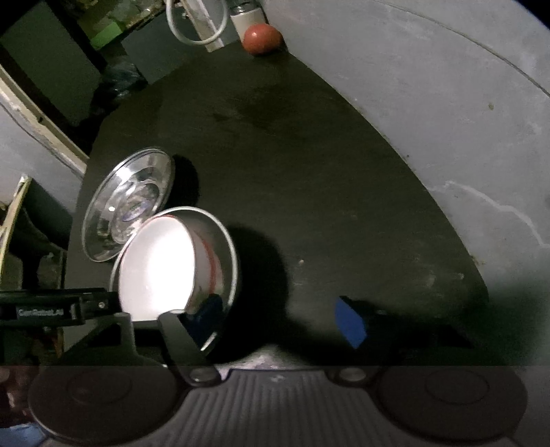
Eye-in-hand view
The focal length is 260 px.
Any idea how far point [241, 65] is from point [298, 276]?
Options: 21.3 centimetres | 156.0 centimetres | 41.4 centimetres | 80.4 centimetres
41.4 centimetres
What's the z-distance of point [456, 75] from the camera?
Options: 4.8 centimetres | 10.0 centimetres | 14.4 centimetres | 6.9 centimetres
10.0 centimetres
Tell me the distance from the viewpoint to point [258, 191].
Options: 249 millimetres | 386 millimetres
249 millimetres
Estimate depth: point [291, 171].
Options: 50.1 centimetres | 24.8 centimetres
24.8 centimetres
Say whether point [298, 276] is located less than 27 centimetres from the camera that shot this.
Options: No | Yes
Yes
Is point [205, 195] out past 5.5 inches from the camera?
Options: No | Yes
Yes
